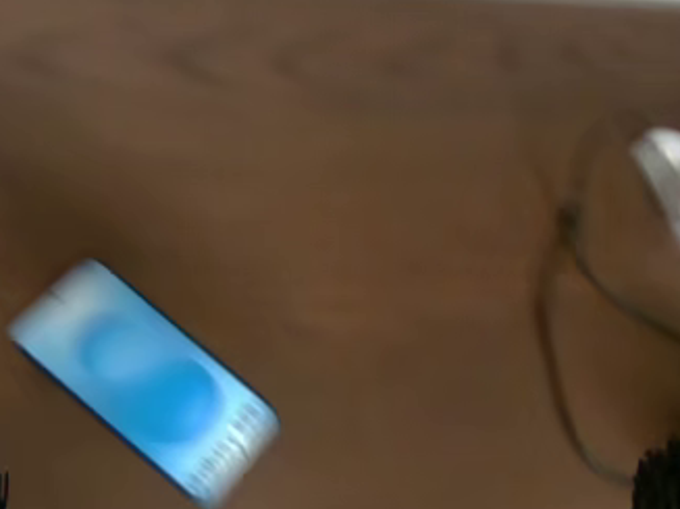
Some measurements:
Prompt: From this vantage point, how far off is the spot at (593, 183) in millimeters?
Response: 645

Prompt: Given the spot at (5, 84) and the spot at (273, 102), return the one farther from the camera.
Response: spot at (273, 102)

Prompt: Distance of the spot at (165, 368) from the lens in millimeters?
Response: 423

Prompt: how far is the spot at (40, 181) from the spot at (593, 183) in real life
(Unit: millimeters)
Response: 483

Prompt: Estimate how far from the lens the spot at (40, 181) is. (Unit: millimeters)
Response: 453

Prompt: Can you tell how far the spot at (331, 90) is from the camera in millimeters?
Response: 582

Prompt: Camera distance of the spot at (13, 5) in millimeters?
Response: 507

